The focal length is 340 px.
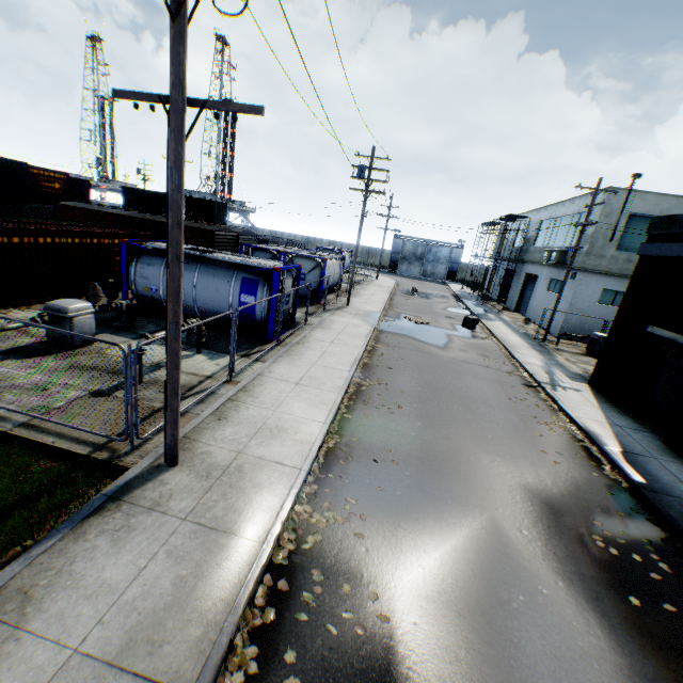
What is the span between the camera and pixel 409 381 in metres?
12.9

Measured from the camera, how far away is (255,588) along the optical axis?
4.70 metres

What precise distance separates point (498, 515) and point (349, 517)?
10.1 ft

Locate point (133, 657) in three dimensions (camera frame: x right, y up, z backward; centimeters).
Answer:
(-222, -339, -365)

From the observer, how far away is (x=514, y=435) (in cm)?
1012

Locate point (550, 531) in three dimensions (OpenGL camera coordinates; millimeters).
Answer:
(4059, -3706, -6645)

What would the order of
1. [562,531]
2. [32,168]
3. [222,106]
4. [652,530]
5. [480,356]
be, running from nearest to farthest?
[222,106] → [562,531] → [652,530] → [480,356] → [32,168]

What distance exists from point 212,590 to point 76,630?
56.3 inches

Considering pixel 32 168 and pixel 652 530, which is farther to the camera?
pixel 32 168

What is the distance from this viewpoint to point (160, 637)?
12.7 feet

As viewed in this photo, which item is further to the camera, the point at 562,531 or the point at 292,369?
the point at 292,369

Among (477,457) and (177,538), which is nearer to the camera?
(177,538)

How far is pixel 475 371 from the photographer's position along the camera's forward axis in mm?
15164

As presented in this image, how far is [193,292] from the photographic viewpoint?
14.1 meters

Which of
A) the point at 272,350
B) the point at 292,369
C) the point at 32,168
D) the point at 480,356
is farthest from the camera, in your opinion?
the point at 32,168

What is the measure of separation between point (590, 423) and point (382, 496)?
8.76 m

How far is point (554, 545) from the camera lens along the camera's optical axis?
20.8ft

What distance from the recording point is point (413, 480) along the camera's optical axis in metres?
7.45

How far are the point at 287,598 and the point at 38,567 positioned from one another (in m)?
3.21

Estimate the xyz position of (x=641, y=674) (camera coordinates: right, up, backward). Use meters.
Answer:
(3.93, -4.37, -4.47)

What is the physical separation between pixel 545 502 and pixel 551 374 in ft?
33.6

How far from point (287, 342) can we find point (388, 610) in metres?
10.7

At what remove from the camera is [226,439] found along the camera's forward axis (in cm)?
748
